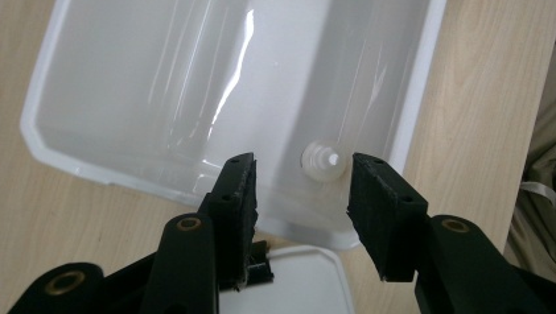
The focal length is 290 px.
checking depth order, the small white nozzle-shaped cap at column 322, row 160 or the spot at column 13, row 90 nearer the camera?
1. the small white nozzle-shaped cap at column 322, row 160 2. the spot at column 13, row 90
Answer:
1.
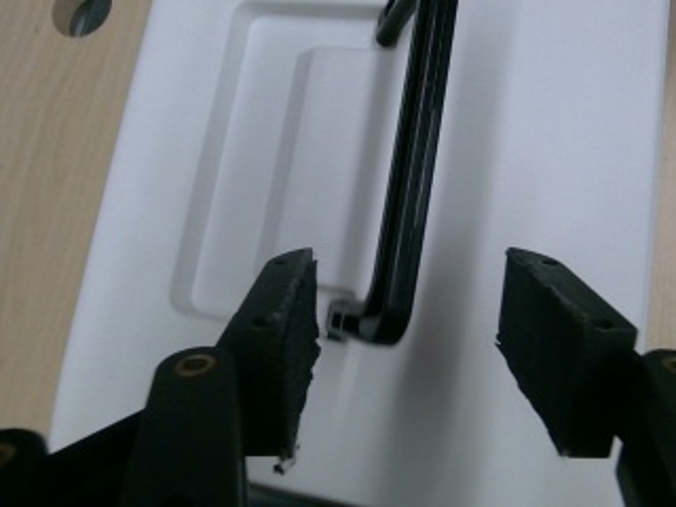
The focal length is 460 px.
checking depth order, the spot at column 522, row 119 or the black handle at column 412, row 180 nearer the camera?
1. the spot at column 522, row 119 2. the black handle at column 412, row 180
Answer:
2.
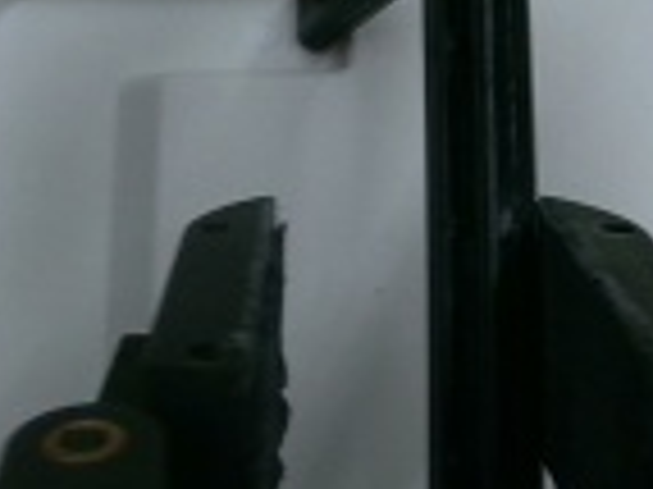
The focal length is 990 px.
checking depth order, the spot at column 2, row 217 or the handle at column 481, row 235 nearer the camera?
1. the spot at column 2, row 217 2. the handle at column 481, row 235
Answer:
2.
